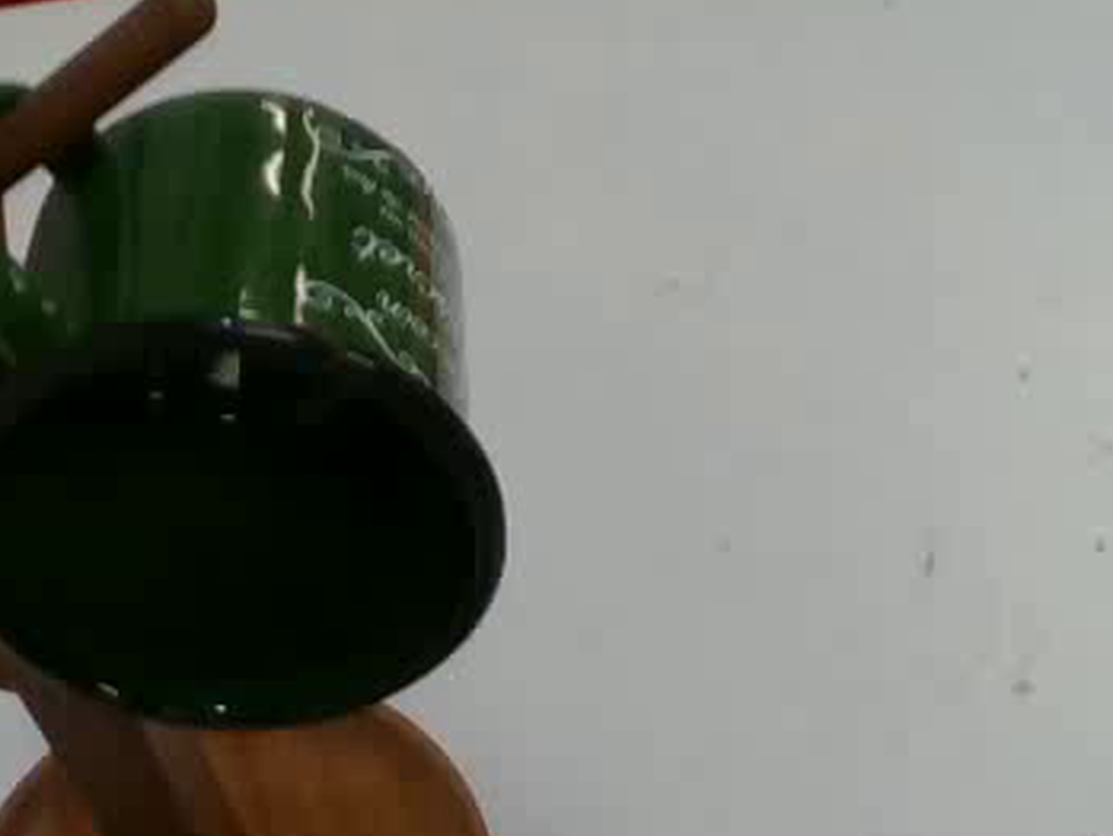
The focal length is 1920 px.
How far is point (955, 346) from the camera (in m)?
0.586
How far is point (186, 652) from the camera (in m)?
0.332
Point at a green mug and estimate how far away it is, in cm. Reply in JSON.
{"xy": [221, 505], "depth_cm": 32.3}
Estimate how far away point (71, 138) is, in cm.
29.1
